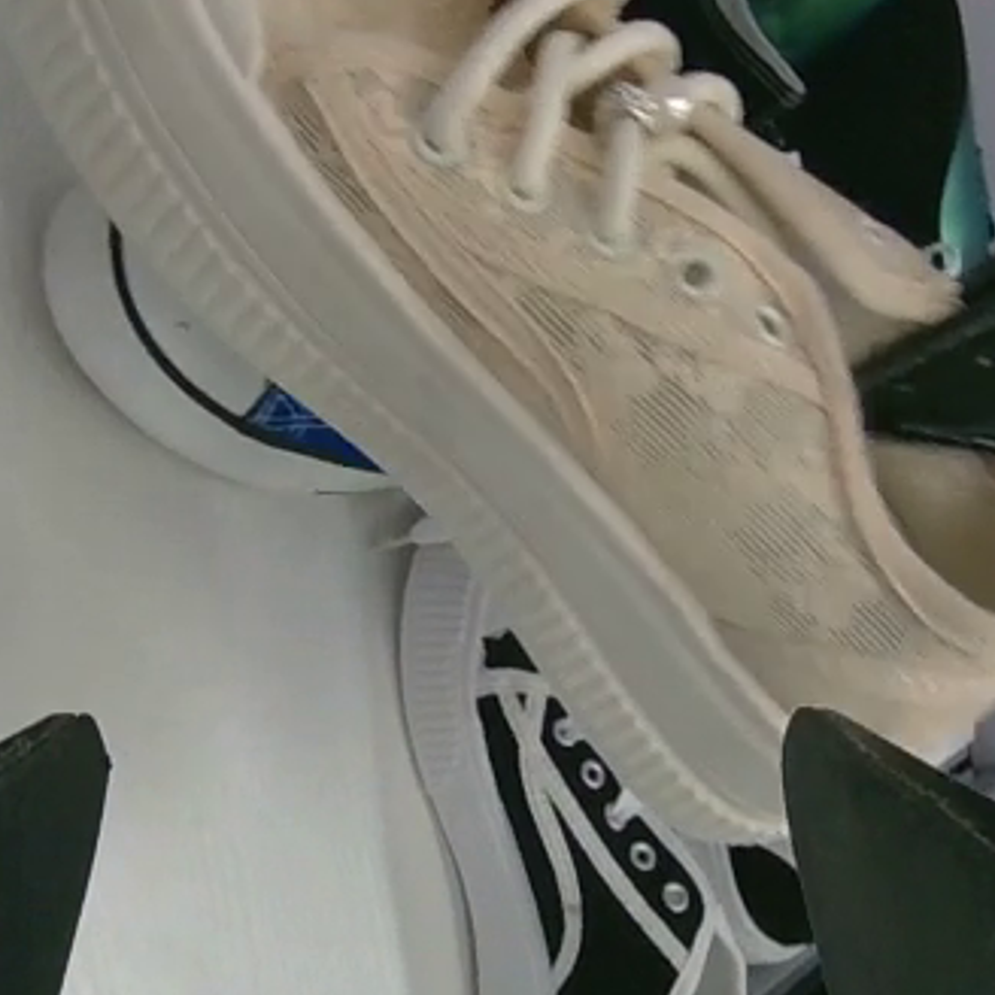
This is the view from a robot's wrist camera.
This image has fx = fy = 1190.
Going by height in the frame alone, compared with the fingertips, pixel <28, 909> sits lower.
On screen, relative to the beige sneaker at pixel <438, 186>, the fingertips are lower.
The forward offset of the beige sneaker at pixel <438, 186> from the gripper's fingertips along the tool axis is 4 in.
